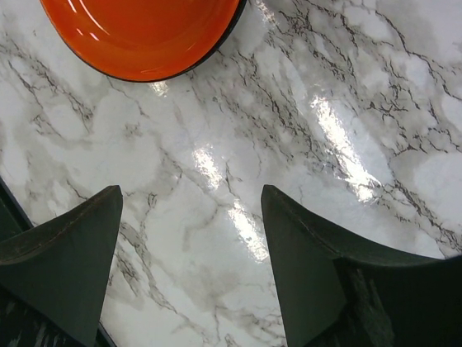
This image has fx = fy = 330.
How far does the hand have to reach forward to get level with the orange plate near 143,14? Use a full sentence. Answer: Along where the gripper points, the separation between its tips and the orange plate near 143,14 is 13.4 centimeters.
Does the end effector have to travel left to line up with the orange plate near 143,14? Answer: Yes
